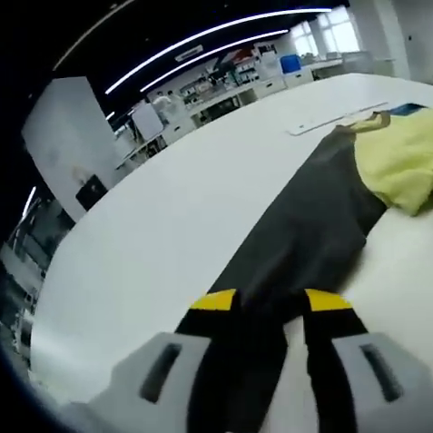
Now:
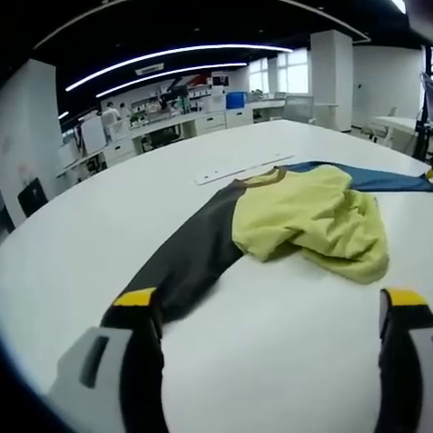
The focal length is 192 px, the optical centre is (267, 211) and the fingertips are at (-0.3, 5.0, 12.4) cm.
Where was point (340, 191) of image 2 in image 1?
out of view
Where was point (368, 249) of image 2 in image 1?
out of view
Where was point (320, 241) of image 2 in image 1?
out of view
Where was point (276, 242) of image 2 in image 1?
[428, 189]
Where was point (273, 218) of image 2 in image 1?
[411, 161]
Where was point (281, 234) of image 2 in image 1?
[432, 178]
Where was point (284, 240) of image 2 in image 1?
out of view
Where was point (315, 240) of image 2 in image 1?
out of view
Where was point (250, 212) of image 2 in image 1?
[375, 159]
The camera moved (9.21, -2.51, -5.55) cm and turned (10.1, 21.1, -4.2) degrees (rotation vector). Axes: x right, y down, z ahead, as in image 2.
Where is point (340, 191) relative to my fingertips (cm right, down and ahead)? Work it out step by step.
Match in image 1: out of view, so can't triangulate
Estimated depth ≈ 29.8 cm
Right of the camera ≈ 12.0 cm
Down from the camera ≈ -3.4 cm
From the fingertips = (right, down, depth) - fingertips = (12.0, -3.4, 29.8) - (-0.3, 5.0, 12.4) = (12.3, -8.4, 17.4) cm
Is that point where the fingertips would close? no
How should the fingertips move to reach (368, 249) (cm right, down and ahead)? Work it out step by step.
Match in image 1: out of view, so can't triangulate
Estimated depth ≈ 23.2 cm
Right of the camera ≈ 13.6 cm
Down from the camera ≈ 5.1 cm
From the fingertips = (right, down, depth) - fingertips = (13.6, 5.1, 23.2) - (-0.3, 5.0, 12.4) = (13.9, 0.1, 10.8) cm
Is that point where the fingertips would close? no
